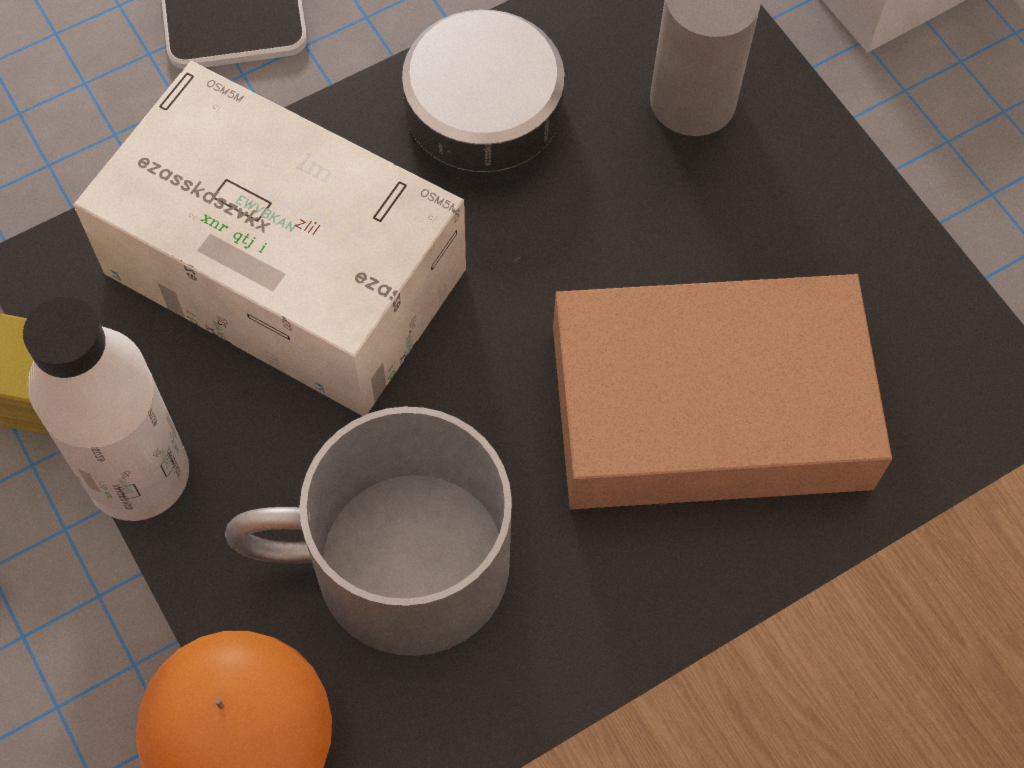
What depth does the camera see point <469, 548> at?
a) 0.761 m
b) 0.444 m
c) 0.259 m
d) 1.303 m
a
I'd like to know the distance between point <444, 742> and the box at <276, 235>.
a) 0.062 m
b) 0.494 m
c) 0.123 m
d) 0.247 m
d
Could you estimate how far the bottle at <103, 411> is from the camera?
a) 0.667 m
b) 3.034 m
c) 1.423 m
a
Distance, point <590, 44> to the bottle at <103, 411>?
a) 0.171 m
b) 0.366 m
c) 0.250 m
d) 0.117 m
b
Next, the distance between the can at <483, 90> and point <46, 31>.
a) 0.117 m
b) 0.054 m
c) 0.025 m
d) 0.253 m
d
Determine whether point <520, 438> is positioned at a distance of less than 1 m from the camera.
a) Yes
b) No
a
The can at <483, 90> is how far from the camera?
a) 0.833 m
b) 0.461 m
a
